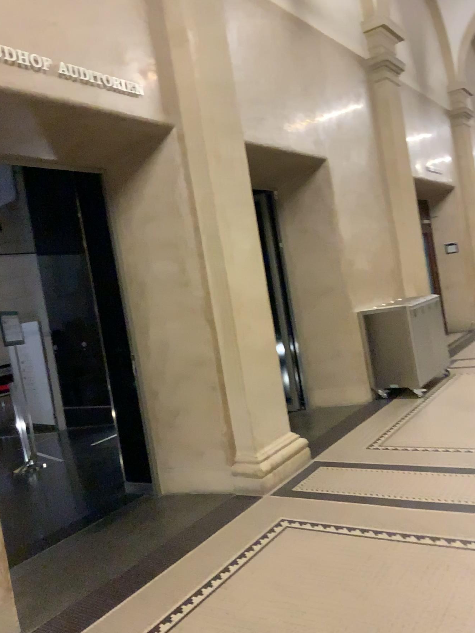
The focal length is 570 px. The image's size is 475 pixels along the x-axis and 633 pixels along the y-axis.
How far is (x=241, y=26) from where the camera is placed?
15.9 ft

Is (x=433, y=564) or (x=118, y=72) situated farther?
(x=118, y=72)

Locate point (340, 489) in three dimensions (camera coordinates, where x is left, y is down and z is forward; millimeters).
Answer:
(-699, 1178, 3922)

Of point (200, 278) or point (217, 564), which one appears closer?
point (217, 564)

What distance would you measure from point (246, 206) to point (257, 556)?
8.27ft

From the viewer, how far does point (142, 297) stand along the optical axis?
434 cm

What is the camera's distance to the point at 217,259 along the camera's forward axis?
4.20m

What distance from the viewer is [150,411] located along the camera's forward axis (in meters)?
4.41

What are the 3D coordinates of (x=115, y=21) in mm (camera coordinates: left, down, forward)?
(807, -1952, 3717)

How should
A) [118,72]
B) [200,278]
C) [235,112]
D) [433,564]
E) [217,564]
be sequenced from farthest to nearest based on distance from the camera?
[235,112]
[200,278]
[118,72]
[217,564]
[433,564]

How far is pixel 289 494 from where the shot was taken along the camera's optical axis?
396 cm

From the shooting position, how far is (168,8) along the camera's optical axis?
162 inches

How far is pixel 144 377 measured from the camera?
439cm

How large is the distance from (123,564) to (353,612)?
1419 mm

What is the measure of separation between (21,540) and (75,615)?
96 cm

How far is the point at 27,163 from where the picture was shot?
3677 mm

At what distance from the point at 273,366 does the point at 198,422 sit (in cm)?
74

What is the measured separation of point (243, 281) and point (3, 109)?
202 centimetres

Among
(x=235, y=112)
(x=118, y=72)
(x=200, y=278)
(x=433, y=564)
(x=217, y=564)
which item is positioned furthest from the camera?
(x=235, y=112)

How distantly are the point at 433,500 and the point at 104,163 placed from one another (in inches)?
127

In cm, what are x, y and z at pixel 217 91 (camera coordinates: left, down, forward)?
(15, -171, 428)

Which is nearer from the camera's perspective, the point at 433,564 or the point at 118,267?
the point at 433,564

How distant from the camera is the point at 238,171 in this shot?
4.36 m
